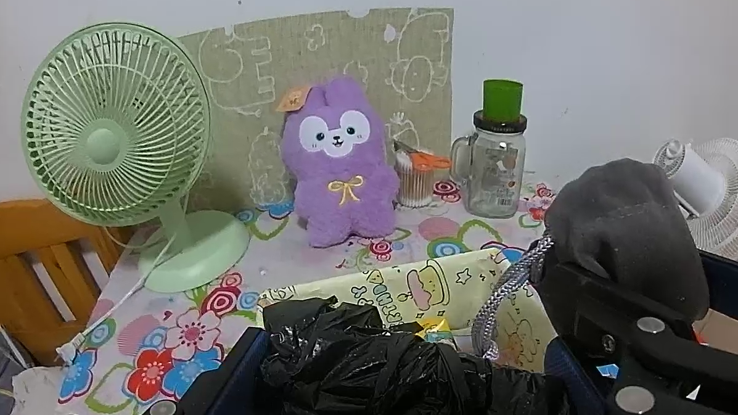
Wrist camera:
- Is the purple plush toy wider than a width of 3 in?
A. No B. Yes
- B
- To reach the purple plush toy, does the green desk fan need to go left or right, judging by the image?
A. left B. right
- B
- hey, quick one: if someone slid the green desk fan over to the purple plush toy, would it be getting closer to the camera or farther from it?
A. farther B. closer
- A
